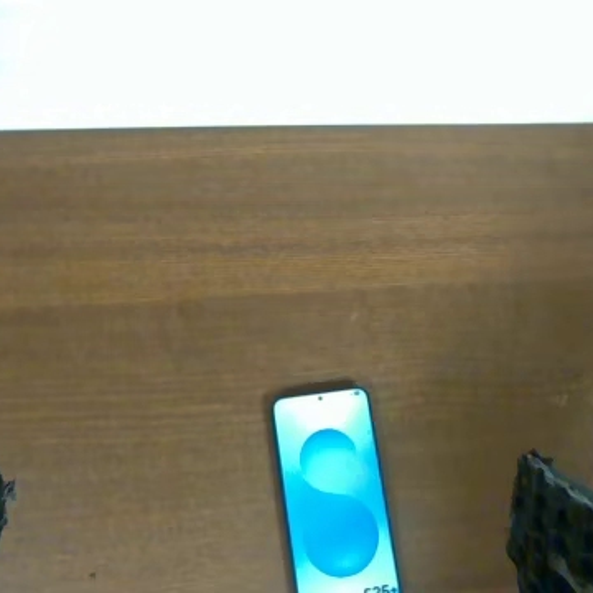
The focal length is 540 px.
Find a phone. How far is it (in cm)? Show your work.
Location: (341, 546)
Edges: (285, 502), (382, 488)
Apparent span = √((382 - 285)² + (502 - 488)²) = 98 px
Real span ≈ 7.4 cm
Distance from the camera = focal length · real span / apparent span = 540 · 7.4 / 98 = 40.8 cm
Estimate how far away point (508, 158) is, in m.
0.485
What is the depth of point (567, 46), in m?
0.391
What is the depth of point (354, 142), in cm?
47.1
